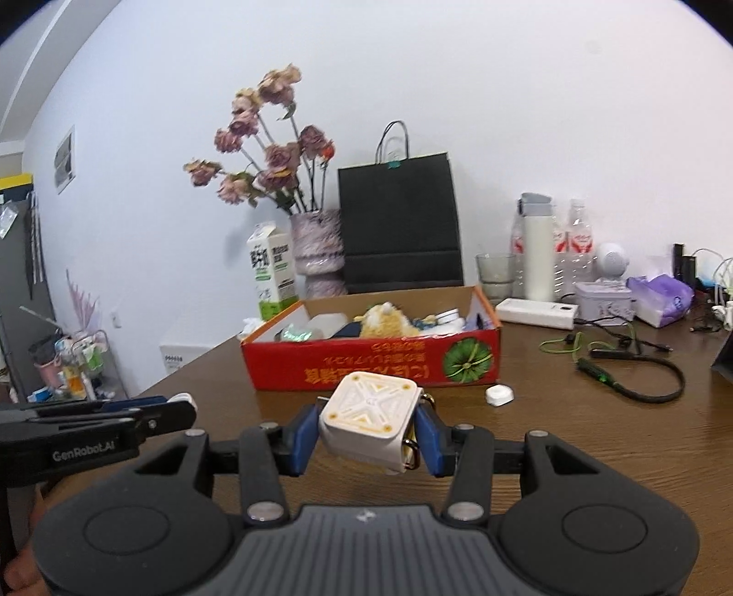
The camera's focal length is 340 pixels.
The distance from the camera to the spot at pixel [251, 252] is 29.2 inches.
The distance from the camera to the spot at pixel [328, 102] is 28.5 inches.
The distance from the camera to the spot at pixel [647, 220] is 22.0 inches.
The distance from the camera to the spot at pixel [341, 216] is 27.9 inches.
